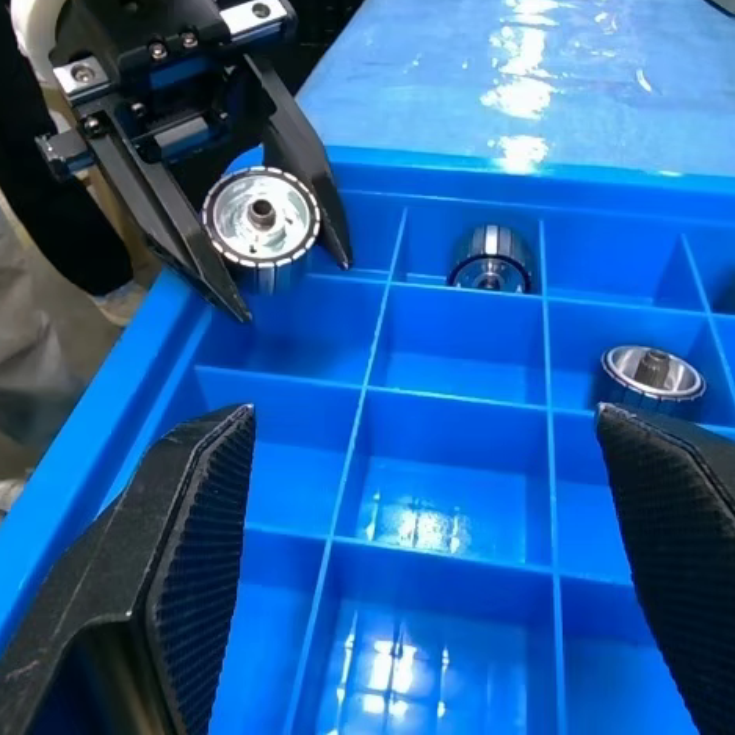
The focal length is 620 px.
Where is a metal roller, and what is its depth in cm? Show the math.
Location: (259, 213)
Endpoints: (230, 174), (301, 273)
Size in pixels = sqrt((301 - 230)^2 + (273 - 174)^2) = 122 px
Physical size ≈ 3.8 cm
Depth = focal length * physical size / size in pixels = 620 * 3.8 / 122 = 19.3 cm
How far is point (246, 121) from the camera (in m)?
0.219
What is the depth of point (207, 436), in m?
0.085
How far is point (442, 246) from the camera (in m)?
0.253
